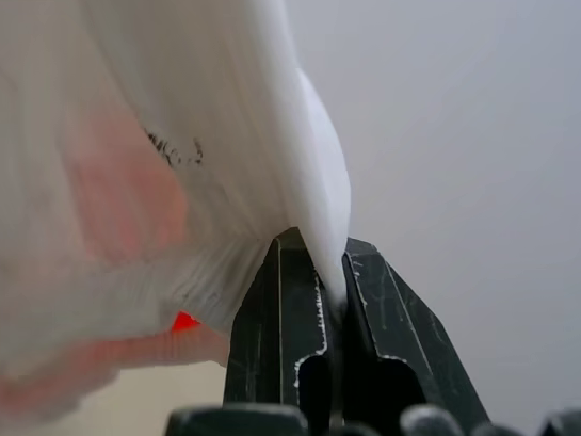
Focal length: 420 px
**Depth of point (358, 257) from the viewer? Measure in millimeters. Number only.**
70

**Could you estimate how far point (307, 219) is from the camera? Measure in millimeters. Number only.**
68

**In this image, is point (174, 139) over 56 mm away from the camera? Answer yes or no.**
yes

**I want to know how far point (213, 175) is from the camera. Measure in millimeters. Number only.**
93

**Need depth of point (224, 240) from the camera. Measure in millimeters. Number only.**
99

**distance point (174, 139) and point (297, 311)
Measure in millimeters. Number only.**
54

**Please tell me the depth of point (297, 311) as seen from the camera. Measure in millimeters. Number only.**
62

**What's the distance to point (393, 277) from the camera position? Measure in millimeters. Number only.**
67

